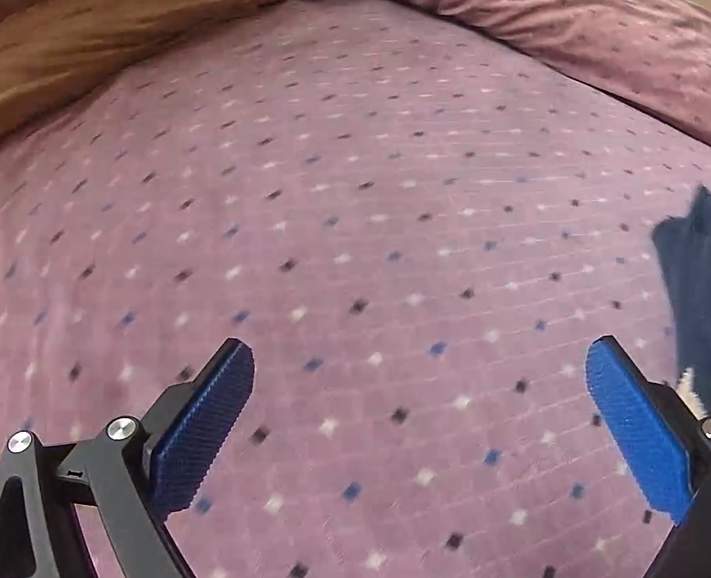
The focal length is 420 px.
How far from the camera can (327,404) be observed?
218 mm

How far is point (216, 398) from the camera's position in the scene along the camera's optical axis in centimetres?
10.1

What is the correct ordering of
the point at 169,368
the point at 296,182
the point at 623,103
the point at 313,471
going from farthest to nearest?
the point at 623,103, the point at 296,182, the point at 169,368, the point at 313,471

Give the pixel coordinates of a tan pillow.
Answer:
(52,64)

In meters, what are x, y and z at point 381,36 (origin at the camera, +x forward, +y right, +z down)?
(0.508, 0.027, -0.350)

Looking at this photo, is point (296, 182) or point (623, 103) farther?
point (623, 103)

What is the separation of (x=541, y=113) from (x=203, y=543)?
1.641ft

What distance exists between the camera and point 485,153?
36.4 centimetres

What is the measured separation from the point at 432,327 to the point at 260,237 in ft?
0.435

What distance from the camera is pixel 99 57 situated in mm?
403

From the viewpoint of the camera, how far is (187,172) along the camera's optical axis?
0.324 meters

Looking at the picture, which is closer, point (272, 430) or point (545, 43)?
point (272, 430)

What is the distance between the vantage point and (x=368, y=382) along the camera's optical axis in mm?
227

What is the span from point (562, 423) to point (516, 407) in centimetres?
3.0

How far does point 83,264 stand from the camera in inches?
9.95

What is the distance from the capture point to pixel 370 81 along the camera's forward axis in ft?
1.418

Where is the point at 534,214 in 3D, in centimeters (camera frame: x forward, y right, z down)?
(32.1, 14.8, -5.9)

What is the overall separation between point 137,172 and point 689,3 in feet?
2.947
